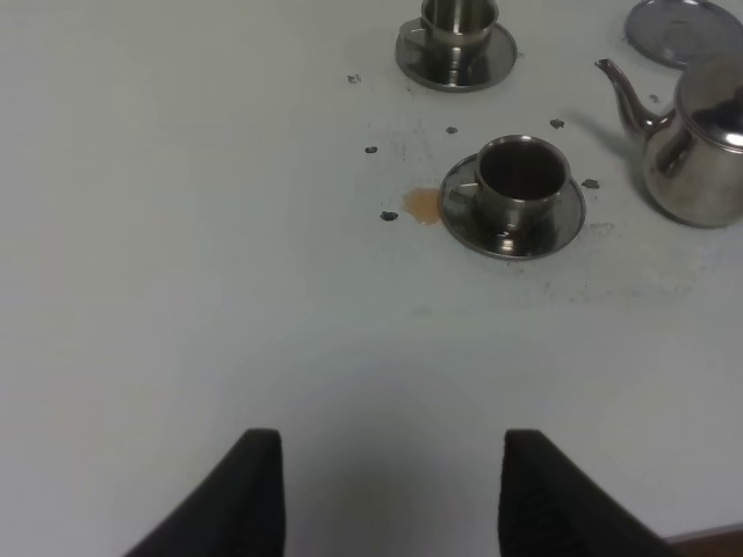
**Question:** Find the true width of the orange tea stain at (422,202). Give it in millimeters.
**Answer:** ~22 millimeters

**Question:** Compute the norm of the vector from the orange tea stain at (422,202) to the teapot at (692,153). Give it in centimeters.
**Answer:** ~16.3 centimeters

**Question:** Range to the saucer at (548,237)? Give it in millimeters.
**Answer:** ~436 millimeters

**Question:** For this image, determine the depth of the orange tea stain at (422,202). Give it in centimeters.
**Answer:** ~46.3 centimeters

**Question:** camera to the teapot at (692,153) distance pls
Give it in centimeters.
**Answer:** ~41.2 centimeters

